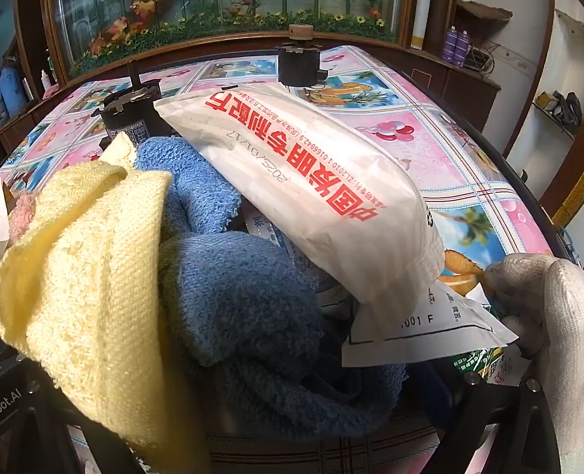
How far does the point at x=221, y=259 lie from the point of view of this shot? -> 7.3 cm
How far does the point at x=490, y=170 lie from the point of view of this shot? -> 18.5 cm
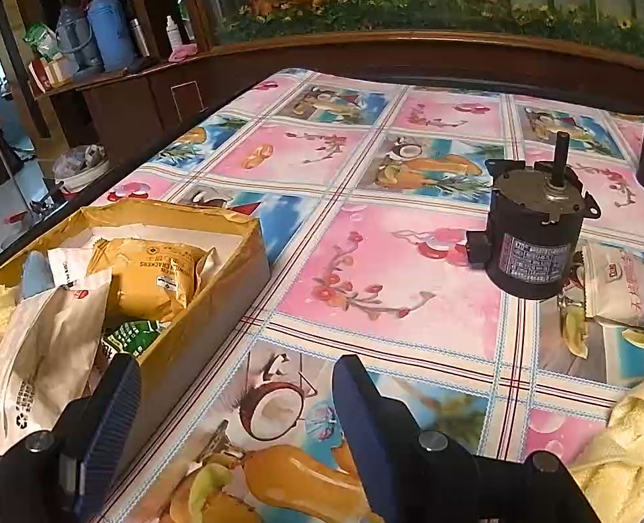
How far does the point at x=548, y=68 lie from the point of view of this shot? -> 97.4 cm
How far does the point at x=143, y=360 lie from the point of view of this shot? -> 16.0 cm
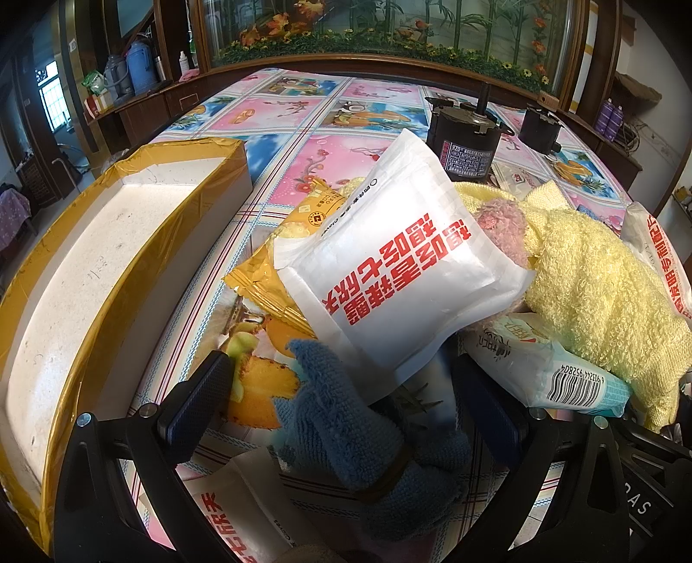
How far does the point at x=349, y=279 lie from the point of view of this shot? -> 9.2 cm
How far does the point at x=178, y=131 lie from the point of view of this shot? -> 27.6 cm
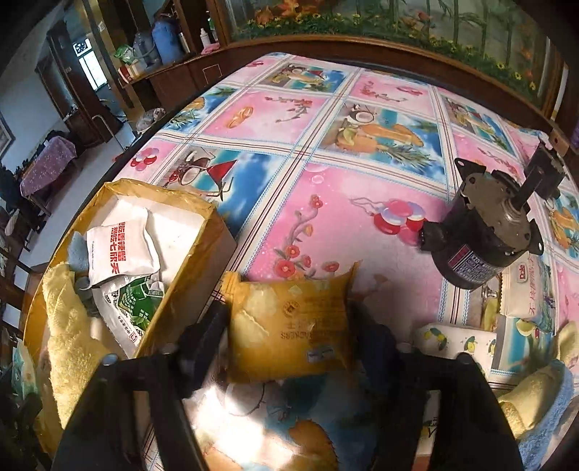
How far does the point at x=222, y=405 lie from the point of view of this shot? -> 10.5 cm
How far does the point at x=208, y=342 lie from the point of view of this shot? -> 8.3 cm
